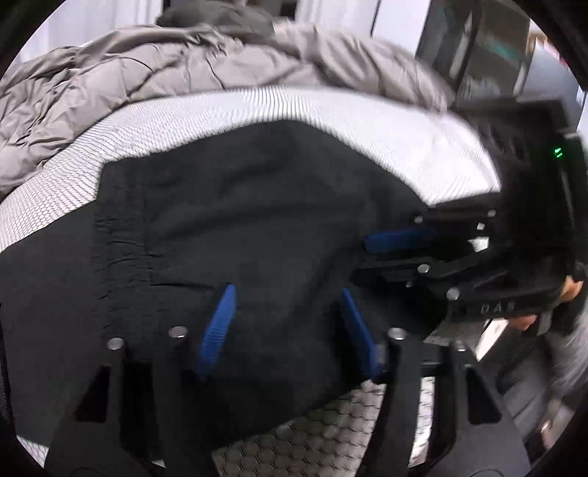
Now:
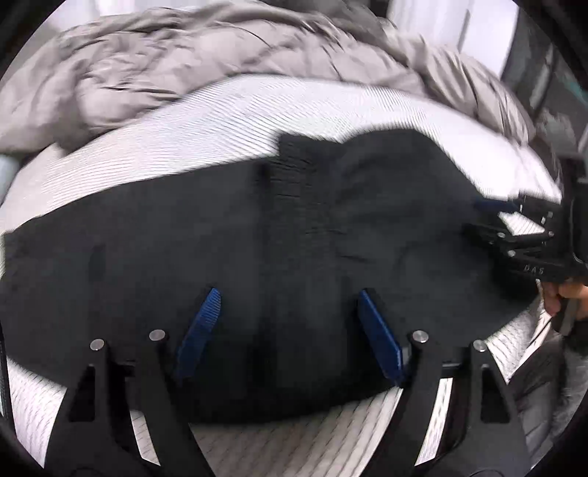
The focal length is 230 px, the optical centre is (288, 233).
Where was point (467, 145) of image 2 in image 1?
[369, 123]
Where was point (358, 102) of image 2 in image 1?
[238, 106]
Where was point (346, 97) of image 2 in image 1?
[225, 104]
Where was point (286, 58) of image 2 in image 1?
[169, 78]
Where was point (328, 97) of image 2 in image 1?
[205, 109]
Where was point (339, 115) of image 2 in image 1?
[211, 124]
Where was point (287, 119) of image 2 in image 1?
[153, 142]
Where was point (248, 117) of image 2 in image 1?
[116, 151]
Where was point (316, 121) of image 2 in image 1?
[183, 137]
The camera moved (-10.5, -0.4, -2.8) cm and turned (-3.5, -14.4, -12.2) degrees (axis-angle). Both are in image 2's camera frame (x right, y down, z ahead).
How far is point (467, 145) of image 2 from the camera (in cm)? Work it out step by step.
Same point in image 1: (369, 123)
Lens distortion: too large to triangulate
Depth ~ 42.8 cm
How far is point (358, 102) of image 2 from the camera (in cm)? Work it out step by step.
Same point in image 1: (238, 106)
Lens distortion: too large to triangulate
Depth ~ 47.8 cm
